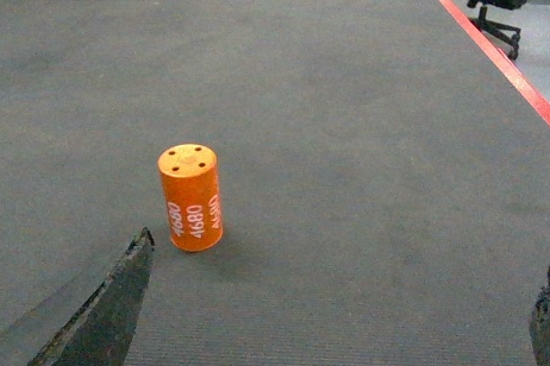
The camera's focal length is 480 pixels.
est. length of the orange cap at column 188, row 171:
0.091 m
